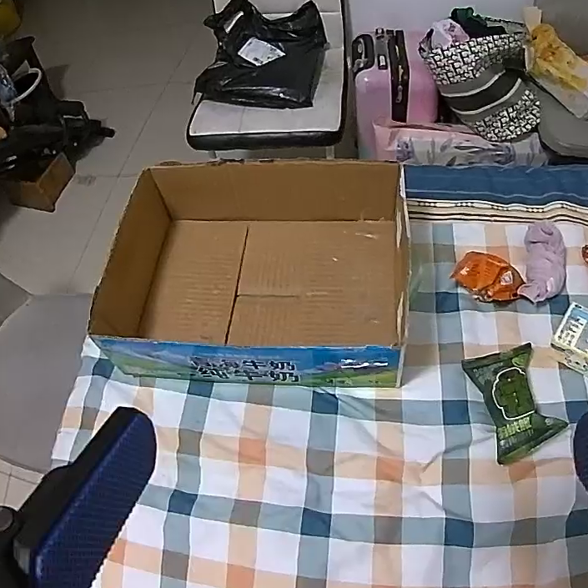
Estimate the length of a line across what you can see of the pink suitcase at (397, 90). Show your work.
Actual size: about 21.0 cm
Edges: (355, 95), (435, 87)
Size in the image = sqrt((435 - 355)^2 + (95 - 87)^2) = 80 px
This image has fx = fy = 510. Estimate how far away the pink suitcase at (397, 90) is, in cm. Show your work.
Distance from the camera = focal length * actual size / size in the image = 510 * 21.0 / 80 = 133.9 cm
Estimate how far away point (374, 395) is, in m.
0.527
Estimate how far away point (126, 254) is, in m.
0.554
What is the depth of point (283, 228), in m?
0.663
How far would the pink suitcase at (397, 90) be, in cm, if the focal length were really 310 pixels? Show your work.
Distance from the camera = focal length * actual size / size in the image = 310 * 21.0 / 80 = 81.4 cm
